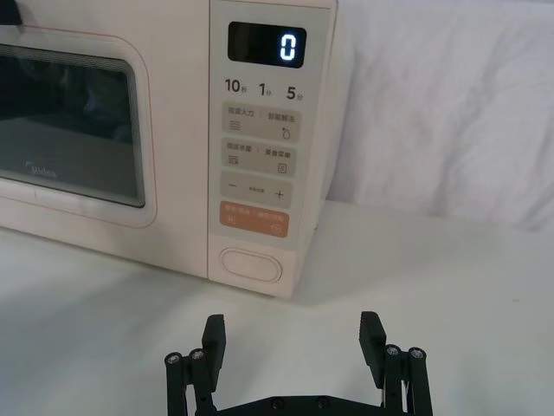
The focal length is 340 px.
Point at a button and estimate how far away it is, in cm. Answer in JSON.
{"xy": [252, 264], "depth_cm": 29.8}
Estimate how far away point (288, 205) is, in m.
0.265
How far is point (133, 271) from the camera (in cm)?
33.8
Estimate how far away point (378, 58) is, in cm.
51.4
